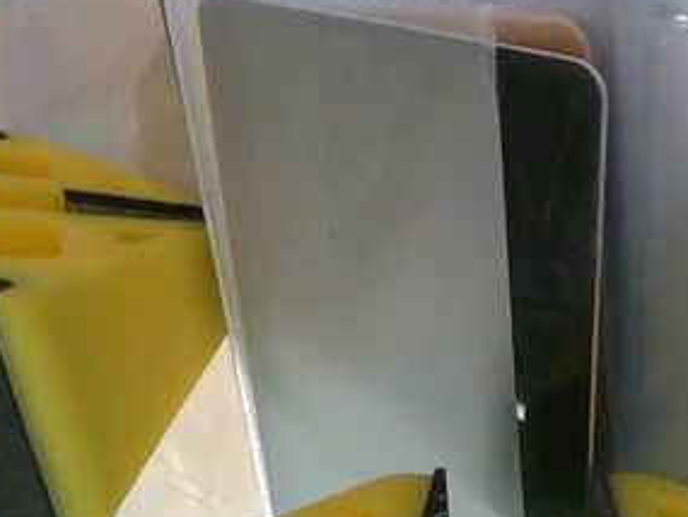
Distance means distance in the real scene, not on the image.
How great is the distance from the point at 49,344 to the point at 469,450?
1.89 inches

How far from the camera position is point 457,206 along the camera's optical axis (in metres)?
0.097

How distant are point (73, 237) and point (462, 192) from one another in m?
0.054

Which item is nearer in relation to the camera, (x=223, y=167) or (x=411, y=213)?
(x=411, y=213)

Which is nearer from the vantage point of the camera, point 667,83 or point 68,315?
point 667,83

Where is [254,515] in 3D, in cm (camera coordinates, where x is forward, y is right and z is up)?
(17.6, -1.5, -4.5)

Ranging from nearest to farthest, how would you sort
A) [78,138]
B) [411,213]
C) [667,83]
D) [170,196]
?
[667,83] → [411,213] → [170,196] → [78,138]

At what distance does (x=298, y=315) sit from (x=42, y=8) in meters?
0.071

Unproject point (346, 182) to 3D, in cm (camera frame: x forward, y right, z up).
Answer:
(10.8, 0.0, 0.9)

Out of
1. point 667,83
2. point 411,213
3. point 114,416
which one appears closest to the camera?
point 667,83

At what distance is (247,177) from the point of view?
0.396ft

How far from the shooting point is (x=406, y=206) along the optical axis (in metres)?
0.103

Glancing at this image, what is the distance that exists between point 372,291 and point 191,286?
3.2cm

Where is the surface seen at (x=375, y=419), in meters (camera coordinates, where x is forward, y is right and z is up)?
(0.121, 0.004, -0.020)

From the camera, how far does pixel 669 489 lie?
0.270 ft

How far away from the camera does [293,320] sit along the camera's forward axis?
4.94 inches

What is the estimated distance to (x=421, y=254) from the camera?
0.340ft

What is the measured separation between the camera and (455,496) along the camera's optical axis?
4.56 inches

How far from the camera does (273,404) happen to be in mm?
137

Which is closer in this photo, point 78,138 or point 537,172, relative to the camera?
point 537,172

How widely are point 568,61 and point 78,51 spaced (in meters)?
0.097

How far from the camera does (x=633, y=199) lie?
85 millimetres
